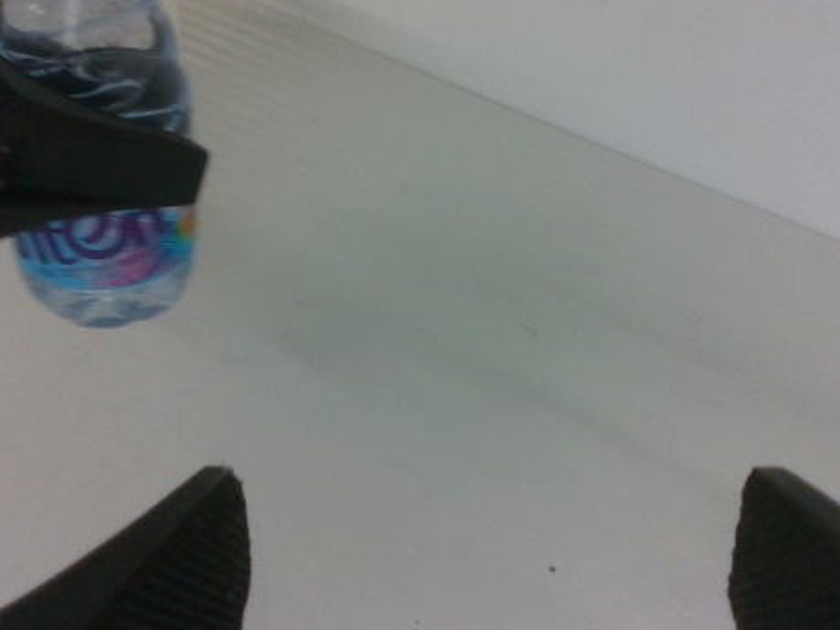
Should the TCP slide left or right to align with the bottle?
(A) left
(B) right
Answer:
A
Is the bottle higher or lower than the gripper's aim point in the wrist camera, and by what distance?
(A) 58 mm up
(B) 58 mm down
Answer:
A
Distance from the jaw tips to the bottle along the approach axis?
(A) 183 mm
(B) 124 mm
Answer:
A
